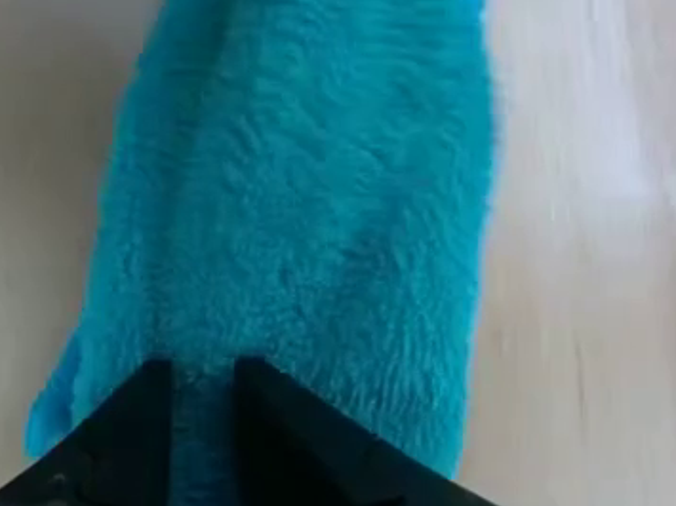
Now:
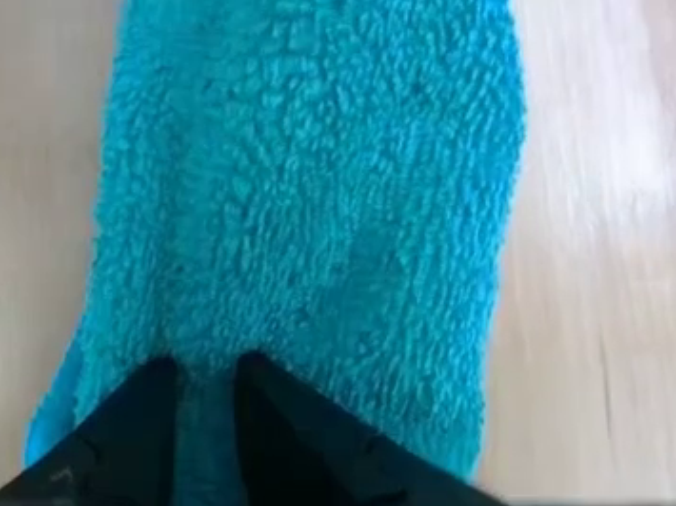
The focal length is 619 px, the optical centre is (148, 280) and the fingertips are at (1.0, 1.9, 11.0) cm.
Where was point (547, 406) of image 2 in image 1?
[524, 394]
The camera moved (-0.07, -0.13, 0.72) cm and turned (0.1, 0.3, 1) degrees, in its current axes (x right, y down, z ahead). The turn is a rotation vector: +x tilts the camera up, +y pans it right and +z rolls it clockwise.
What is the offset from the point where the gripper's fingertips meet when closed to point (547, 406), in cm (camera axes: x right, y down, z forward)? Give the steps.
Same point in image 1: (524, 394)
Lens distortion: small
With the camera's turn undone = (524, 394) rotated by (-0.1, -0.3, -1) degrees = (522, 388)
Disparity in x = 522 − 547 = -25 px
Pixels from centre = 522 − 148 = 374 px
Depth = (focal length × move right − pixels from centre × move ahead) ÷ disparity = (619 × (-0.07) − 374 × 0.72) ÷ (-25) = (-43.33 − 269.28) ÷ (-25) = -312.61 ÷ (-25) = 12.5 cm
Right of the camera ≈ 8.2 cm
Down from the camera ≈ 2.6 cm
Offset = (right, down, depth) − fingertips = (8.2, 2.6, 12.5) − (1.0, 1.9, 11.0) = (7.2, 0.7, 1.5) cm
Between the fingers? no
